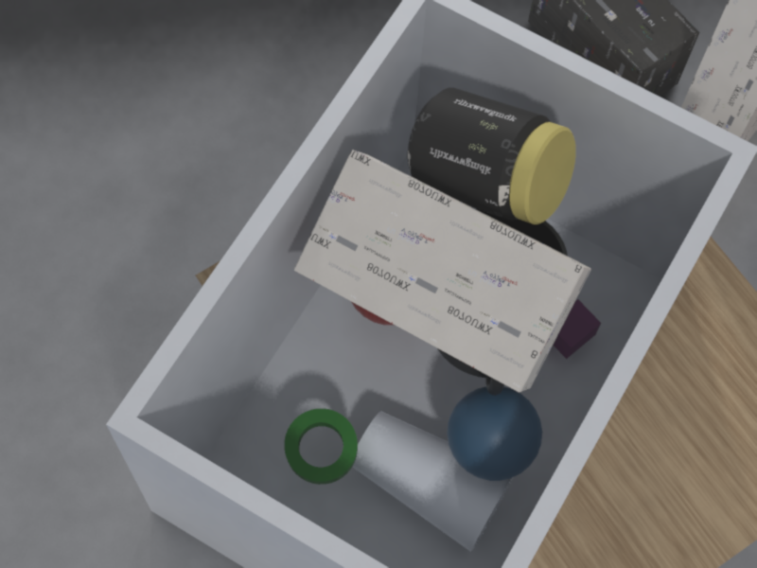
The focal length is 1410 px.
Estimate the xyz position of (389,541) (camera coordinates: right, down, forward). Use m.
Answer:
(0.008, 0.191, 1.044)

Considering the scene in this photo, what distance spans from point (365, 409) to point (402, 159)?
0.217 metres

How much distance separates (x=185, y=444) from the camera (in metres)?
0.991

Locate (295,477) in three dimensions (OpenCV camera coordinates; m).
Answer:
(-0.062, 0.146, 1.061)

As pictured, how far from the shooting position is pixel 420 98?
3.601 ft

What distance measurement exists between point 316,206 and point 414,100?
0.158 meters

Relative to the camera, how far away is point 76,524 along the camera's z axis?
3.434 ft

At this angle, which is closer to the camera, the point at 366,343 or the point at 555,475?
the point at 555,475

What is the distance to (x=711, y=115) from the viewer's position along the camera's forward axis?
1.110 meters

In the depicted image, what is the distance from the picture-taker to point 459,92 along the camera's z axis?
0.962 meters

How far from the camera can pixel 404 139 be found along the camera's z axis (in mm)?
1132

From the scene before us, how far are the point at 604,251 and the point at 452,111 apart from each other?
0.830 ft

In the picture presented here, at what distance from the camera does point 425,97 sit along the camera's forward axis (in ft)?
3.579

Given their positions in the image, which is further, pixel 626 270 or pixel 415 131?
pixel 626 270

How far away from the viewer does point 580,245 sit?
3.745 feet

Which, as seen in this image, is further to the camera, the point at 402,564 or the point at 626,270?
the point at 626,270

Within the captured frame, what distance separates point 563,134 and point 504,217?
67 millimetres

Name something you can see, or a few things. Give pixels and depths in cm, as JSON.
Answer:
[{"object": "block", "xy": [576, 329], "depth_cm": 108.5}]
